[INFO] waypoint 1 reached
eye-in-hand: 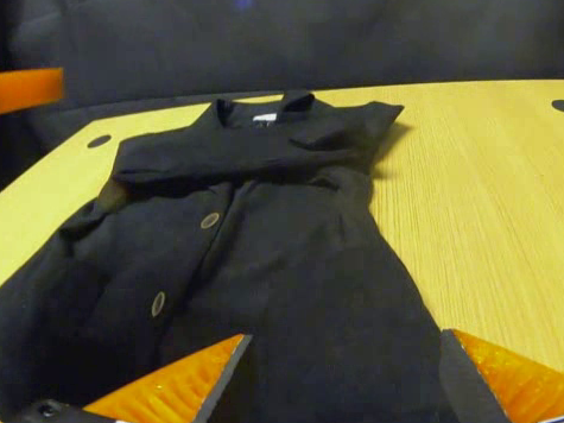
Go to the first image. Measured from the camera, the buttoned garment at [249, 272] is 11.7 in away.
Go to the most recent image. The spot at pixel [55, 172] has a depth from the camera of 23.2 in.
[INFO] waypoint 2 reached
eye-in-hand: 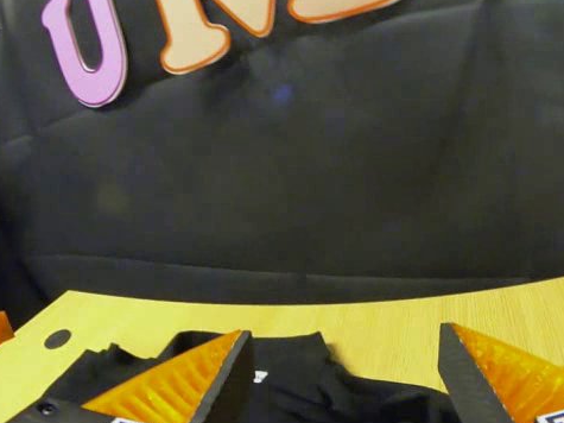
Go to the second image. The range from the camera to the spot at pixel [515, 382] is 3.5 in.
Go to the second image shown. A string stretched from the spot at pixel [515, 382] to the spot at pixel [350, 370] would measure 9.6 in.
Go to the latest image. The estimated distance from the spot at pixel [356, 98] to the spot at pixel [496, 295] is 11.2 in.
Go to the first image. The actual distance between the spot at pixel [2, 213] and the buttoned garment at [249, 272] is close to 18.3 in.
